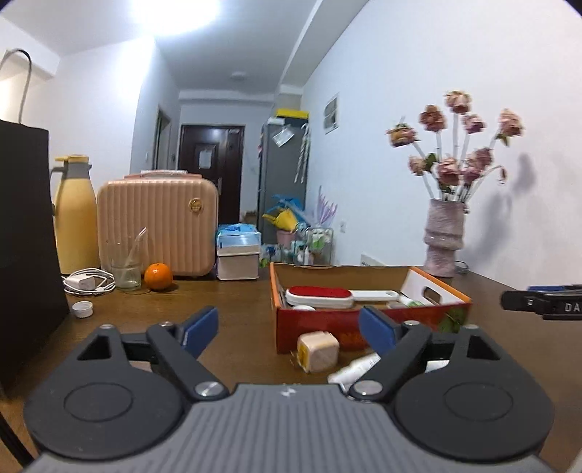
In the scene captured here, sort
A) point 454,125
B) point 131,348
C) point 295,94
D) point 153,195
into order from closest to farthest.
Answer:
point 131,348 < point 153,195 < point 454,125 < point 295,94

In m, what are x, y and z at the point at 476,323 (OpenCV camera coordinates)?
(0.375, 0.162, 0.434)

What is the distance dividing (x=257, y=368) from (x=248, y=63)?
3830 millimetres

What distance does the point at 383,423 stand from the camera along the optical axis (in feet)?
0.149

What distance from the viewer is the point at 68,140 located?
2.076 m

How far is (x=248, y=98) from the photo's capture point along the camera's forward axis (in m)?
4.266

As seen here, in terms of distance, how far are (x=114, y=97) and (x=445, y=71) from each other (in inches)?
116.22

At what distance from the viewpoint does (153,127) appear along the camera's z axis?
9.615ft

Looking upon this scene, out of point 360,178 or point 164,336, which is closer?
point 164,336

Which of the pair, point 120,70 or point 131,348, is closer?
point 131,348

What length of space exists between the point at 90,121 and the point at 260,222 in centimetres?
238.2

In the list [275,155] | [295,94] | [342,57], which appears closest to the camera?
[342,57]

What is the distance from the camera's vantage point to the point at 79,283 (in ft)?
1.397

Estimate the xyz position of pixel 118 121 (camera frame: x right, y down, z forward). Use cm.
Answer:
(-177.5, -125.0, 220.3)

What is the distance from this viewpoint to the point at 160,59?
2.577 meters

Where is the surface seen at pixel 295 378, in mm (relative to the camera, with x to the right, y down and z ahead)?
(7, 164, 300)

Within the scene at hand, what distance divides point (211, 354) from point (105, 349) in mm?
285

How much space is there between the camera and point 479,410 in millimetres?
41

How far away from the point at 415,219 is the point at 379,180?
0.454 meters

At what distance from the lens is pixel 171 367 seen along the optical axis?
0.066 meters

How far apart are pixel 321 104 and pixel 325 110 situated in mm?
233

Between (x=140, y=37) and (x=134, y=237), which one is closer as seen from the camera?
(x=134, y=237)

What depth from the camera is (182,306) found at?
466 mm
